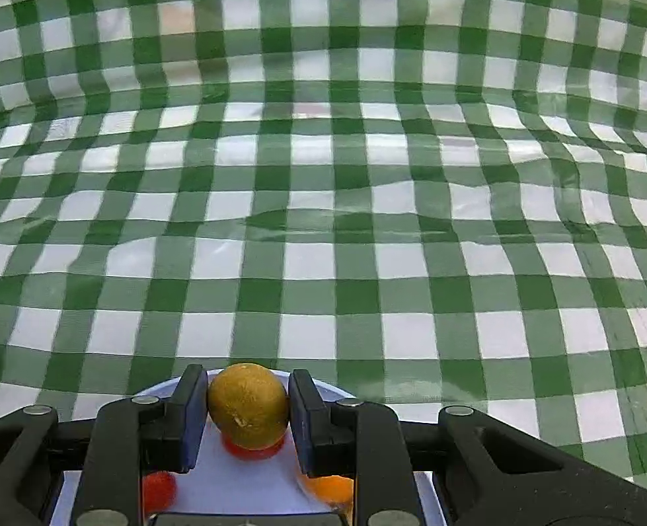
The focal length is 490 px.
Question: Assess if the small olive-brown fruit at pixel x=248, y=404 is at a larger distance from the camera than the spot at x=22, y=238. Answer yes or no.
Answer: no

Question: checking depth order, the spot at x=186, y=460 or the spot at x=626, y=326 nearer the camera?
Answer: the spot at x=186, y=460

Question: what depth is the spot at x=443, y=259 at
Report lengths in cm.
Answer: roughly 33.6 cm

